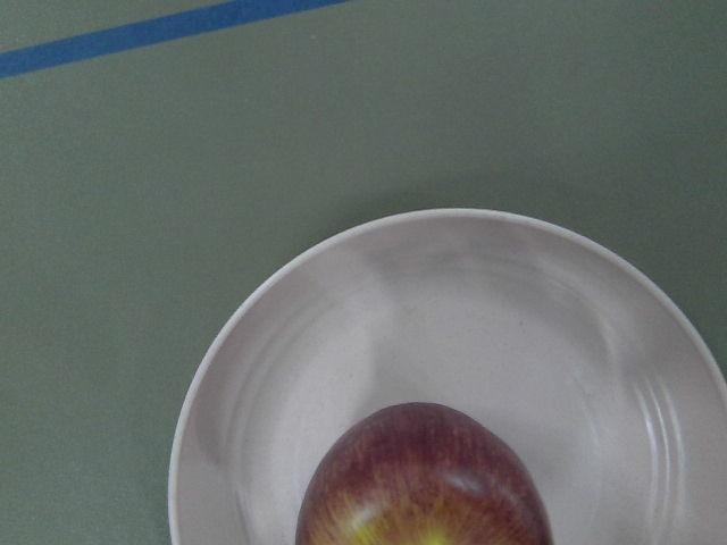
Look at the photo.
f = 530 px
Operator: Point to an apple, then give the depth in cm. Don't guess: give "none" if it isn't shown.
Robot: (420, 483), 14 cm
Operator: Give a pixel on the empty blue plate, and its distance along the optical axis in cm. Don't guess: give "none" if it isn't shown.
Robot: none
